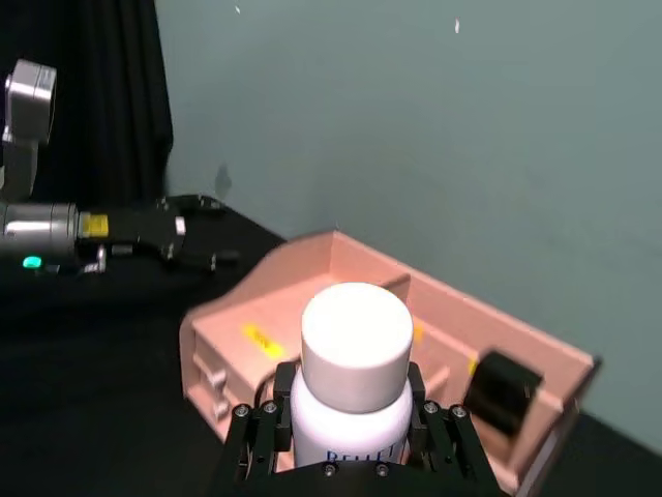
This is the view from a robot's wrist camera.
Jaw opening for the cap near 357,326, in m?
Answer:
0.031 metres
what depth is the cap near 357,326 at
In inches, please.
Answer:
4.8 inches
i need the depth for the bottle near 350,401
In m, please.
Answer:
0.118 metres
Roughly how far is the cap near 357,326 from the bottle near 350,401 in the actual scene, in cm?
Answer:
2.2 centimetres
